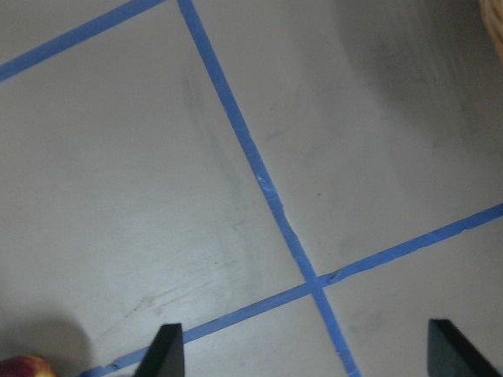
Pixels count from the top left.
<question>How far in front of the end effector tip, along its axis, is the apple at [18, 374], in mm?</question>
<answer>127 mm.</answer>
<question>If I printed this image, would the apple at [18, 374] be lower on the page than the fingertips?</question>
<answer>Yes.</answer>
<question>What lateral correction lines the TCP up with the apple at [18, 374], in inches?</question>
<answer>Left by 8.0 in.</answer>
